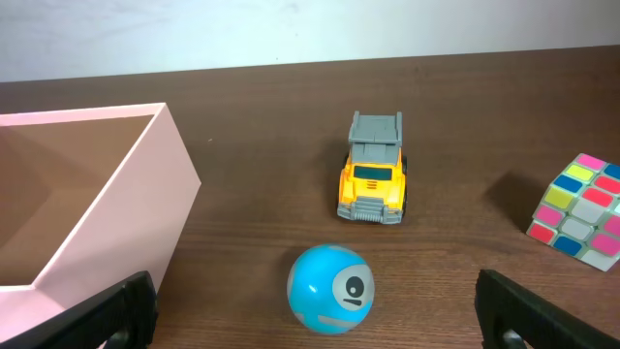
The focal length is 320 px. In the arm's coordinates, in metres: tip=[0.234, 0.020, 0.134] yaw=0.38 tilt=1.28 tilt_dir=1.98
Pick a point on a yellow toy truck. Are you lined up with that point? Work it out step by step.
Yellow toy truck: at (373, 174)
Going straight down, the gripper lands: below the picture
Error right in the picture: about 0.048 m
Error up in the picture: about 0.156 m
Picture right, in the arm's axes = (cos(yaw), sin(yaw)) = (cos(0.38), sin(0.38)) = (0.929, 0.371)
Picture up, in the arm's axes = (-sin(yaw), cos(yaw)) = (-0.371, 0.929)
Move = error right * picture right + error up * picture up = 0.048 * (0.929, 0.371) + 0.156 * (-0.371, 0.929) = (-0.013, 0.163) m
Target = tip + move = (0.234, 0.020) + (-0.013, 0.163) = (0.221, 0.183) m
Length of the move = sqrt((-0.013)^2 + 0.163^2) = 0.164 m
Lined up (within 0.02 m)? 0.164 >= 0.02, so no
